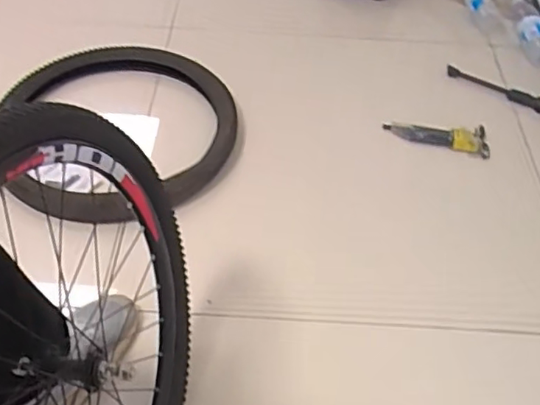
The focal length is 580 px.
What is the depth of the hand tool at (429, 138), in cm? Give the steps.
Edge pixels: (382, 125), (489, 149)
Physical size across the view ≈ 22.7 cm
Size in pixels = √((489 - 382)² + (149 - 125)²) = 110 px
Distance from the camera = focal length · physical size / size in pixels = 580 · 22.7 / 110 = 119.7 cm
